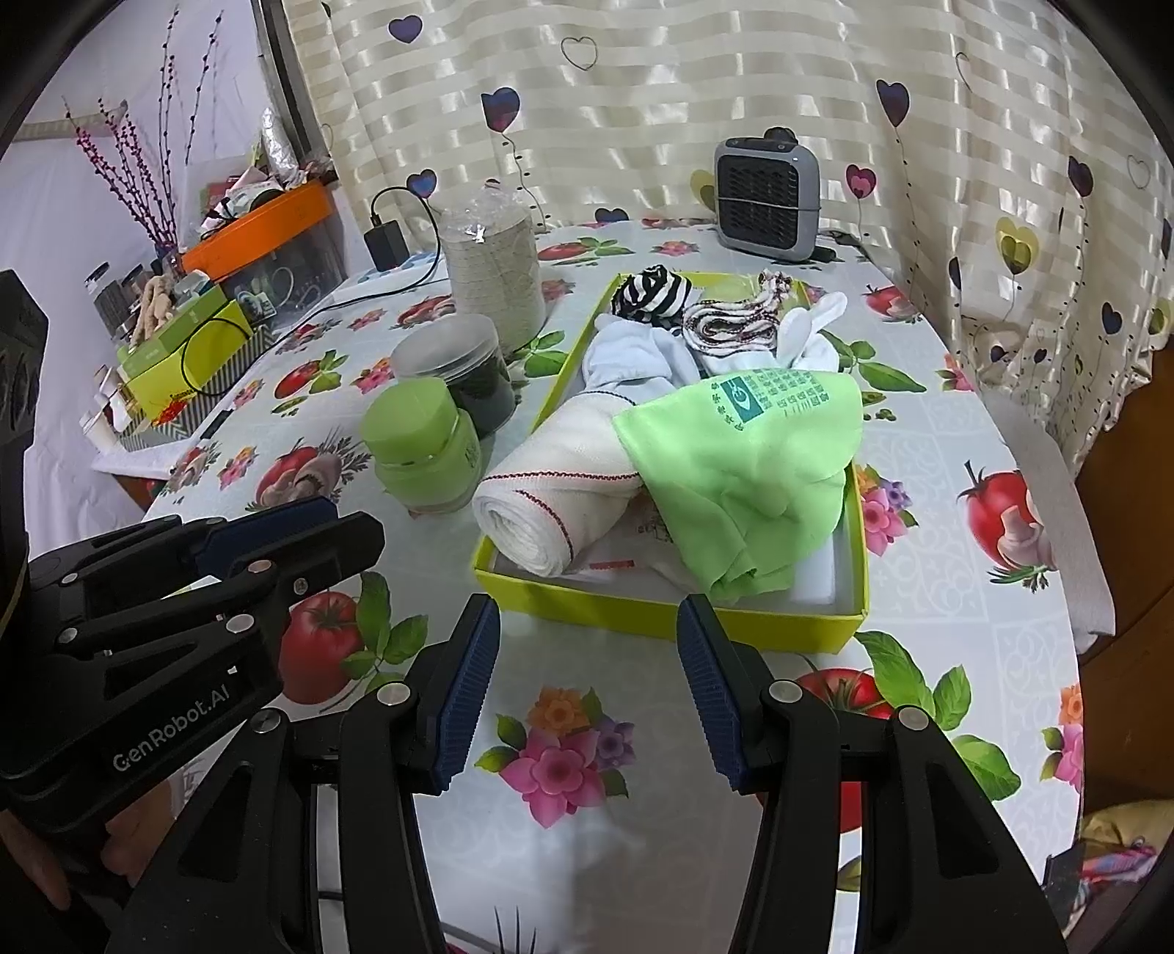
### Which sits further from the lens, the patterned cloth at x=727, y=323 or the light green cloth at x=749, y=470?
the patterned cloth

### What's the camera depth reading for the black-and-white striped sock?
~23.7 cm

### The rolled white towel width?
~6.5 cm

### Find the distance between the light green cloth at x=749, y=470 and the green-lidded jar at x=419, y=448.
~14.9 cm

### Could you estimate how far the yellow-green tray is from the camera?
~16.1 cm

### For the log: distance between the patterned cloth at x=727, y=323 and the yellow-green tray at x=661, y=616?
~15.1 cm

